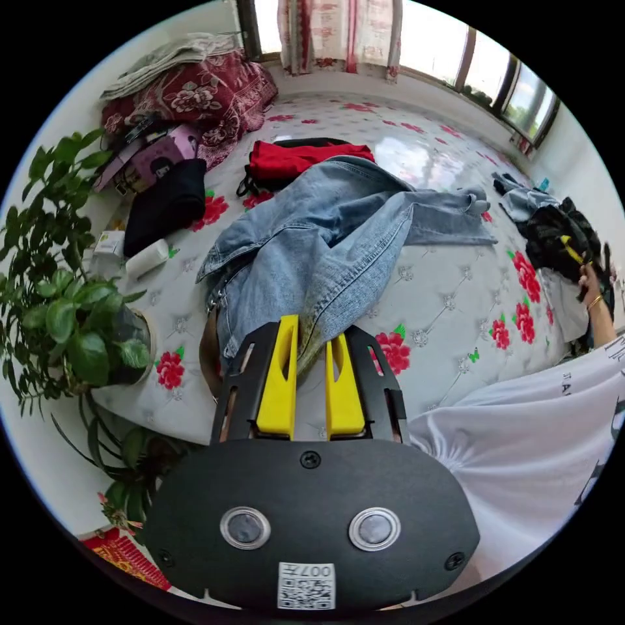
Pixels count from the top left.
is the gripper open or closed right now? It's open, with a gap between the two fingers.
Tell me the distance from the viewpoint to the black garment at pixel (165, 202). 28.8 centimetres
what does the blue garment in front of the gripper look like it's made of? It looks like denim.
Does the red garment at pixel (300, 159) lie farther from the camera than the flowered bed cover at pixel (449, 306)? yes
Quick check: how far is the spot at pixel (405, 322) from the black garment at pixel (165, 202)? 57.3 centimetres
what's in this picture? A wrist-camera view of a gripper with yellow fingers over a flower-patterned surface with clothes spread on it, with leafy plants on the left and windows behind.
